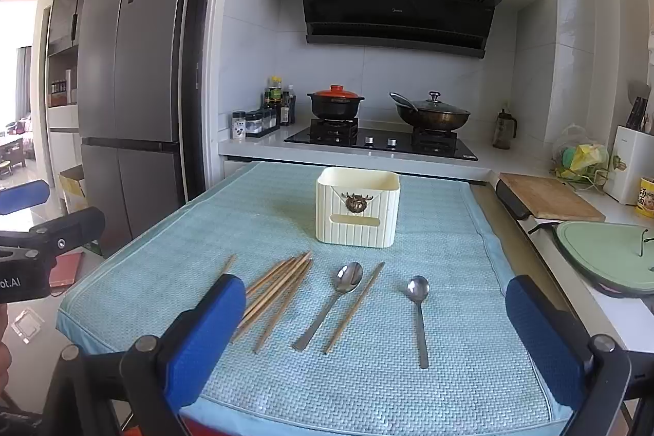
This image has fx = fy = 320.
- To drop the wooden cutting board at (546, 196) out of the shot soonest, which way should the camera pan, right or left?
[1] left
[2] right
- [1] left
- Say someone nudges the wooden cutting board at (546, 196) straight away from the middle of the picture. Would it slide left or right?
[1] left
[2] right
- [2] right
